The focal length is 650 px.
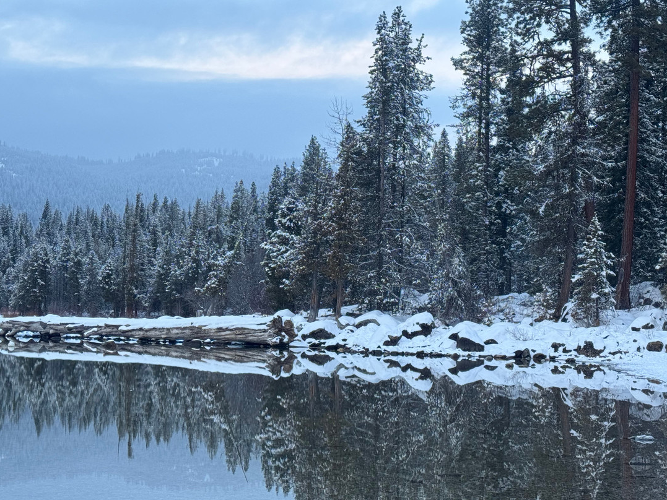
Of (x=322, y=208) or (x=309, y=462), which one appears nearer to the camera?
(x=309, y=462)

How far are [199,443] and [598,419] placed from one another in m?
7.83

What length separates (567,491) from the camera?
8.27 m

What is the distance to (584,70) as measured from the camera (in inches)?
1072

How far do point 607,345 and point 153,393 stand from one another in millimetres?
16319

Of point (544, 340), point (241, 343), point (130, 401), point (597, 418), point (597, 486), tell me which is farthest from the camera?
point (241, 343)

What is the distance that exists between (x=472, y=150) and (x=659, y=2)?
1478 cm

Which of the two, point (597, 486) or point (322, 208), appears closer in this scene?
point (597, 486)

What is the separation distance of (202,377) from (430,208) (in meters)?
23.2

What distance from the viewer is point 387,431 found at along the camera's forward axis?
12.2m

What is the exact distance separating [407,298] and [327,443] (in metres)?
27.0

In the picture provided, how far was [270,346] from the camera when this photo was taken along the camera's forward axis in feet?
109

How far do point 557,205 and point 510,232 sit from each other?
1322 centimetres

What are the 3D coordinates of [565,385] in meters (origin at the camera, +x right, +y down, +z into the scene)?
(6.40, 3.75, 17.99)

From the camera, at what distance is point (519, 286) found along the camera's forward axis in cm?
4741

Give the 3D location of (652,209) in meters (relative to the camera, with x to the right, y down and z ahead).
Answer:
(15.70, -2.00, 32.13)

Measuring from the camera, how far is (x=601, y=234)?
2700 cm

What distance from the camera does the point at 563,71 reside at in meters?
27.7

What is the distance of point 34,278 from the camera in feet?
256

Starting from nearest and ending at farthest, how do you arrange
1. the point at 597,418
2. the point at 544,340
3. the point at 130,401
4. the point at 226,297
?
1. the point at 597,418
2. the point at 130,401
3. the point at 544,340
4. the point at 226,297

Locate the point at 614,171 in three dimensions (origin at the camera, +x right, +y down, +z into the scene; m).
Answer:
(13.59, -3.83, 31.63)

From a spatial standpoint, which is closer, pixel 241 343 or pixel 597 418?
pixel 597 418

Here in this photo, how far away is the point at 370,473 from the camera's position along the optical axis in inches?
364
